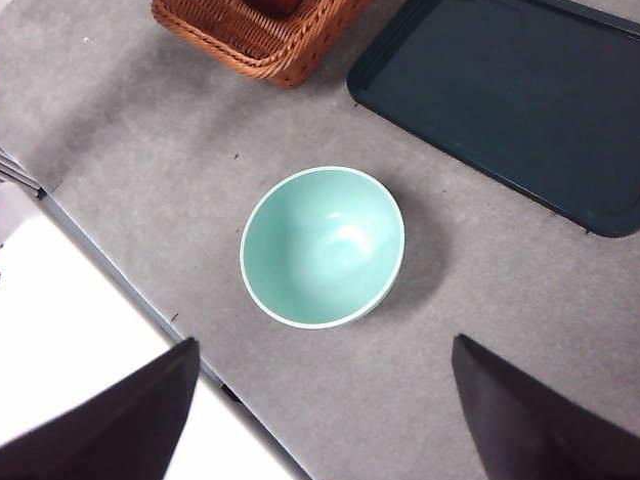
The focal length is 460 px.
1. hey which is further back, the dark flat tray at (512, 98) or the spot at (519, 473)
the dark flat tray at (512, 98)
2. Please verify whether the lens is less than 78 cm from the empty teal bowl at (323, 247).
yes
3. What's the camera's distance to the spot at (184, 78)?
about 49.8 cm
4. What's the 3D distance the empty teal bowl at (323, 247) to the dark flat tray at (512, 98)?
about 19.3 cm
